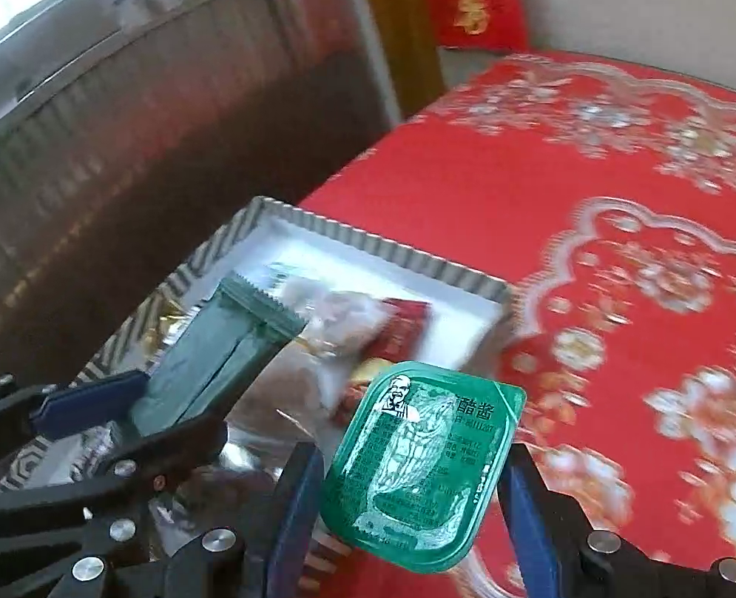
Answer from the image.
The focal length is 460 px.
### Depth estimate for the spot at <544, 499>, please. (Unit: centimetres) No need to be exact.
Roughly 9 centimetres

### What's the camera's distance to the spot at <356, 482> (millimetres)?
Roughly 111 millimetres

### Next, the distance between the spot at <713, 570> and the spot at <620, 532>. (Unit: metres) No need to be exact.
Roughly 0.12 metres

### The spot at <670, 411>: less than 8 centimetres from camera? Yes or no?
No

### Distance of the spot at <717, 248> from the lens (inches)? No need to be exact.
Roughly 9 inches

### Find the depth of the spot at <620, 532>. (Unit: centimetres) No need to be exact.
Roughly 16 centimetres

